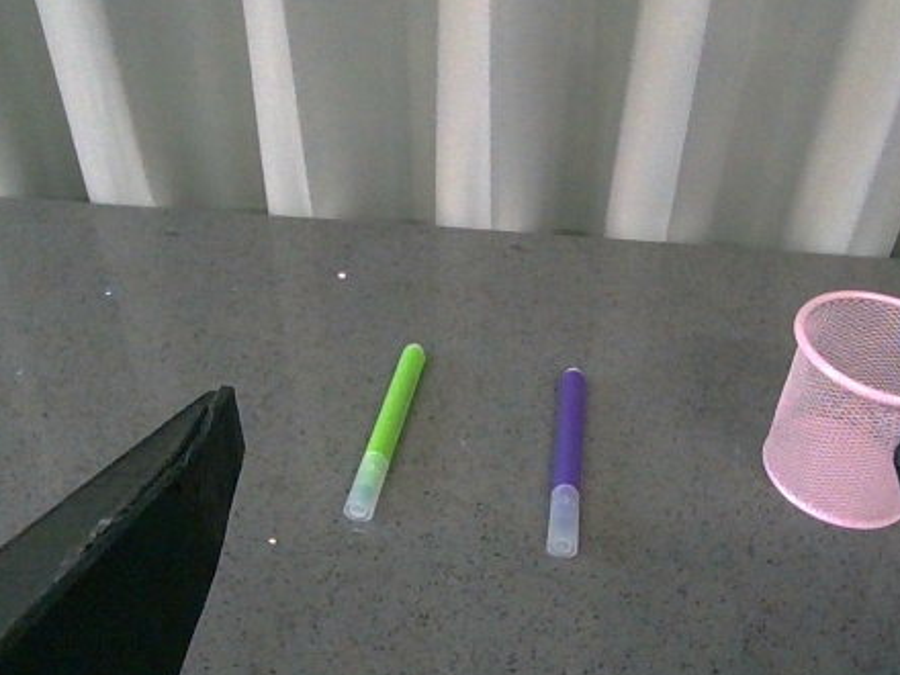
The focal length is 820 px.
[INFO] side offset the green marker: Left: 7.2 cm
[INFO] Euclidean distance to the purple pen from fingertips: 34.7 cm
